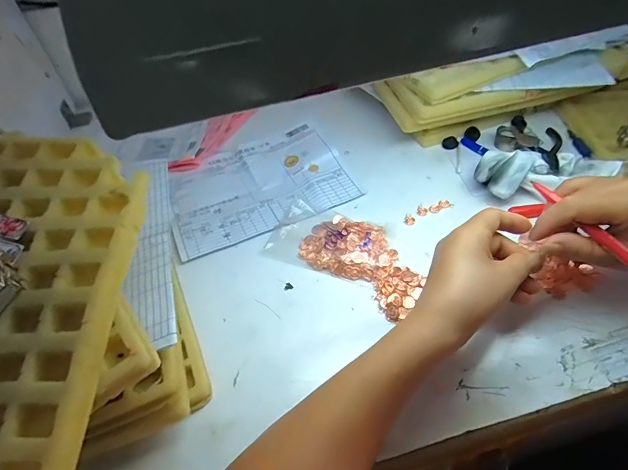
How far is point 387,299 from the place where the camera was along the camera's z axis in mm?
350

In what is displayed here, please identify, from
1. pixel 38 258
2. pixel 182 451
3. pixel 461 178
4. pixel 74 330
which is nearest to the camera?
pixel 74 330

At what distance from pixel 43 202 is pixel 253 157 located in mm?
259

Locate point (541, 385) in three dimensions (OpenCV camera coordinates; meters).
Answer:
(0.171, 0.114, 0.291)

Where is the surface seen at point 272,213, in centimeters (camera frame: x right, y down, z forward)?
(-4.4, -2.3, 43.7)

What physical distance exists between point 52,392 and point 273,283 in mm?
200

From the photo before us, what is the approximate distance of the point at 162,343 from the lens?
26.6 centimetres

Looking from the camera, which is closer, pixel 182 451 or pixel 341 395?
pixel 341 395

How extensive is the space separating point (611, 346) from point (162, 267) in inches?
13.97

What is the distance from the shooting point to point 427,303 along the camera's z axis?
0.258 m

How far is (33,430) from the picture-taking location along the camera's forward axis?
20.8 cm

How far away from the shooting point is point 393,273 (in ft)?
1.204

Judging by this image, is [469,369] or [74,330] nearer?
[74,330]

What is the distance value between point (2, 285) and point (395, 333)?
0.231 metres

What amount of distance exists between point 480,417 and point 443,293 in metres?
0.104

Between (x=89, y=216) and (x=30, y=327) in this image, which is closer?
(x=30, y=327)

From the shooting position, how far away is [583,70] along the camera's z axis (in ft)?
1.326

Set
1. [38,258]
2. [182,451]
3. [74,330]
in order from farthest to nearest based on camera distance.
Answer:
[182,451], [38,258], [74,330]

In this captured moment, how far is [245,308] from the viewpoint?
1.187 feet

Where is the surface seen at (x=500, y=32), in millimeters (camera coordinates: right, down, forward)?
(150, -164, 320)

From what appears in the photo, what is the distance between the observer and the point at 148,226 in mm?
339

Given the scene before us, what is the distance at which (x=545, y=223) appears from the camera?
307 mm

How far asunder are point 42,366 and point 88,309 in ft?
0.113
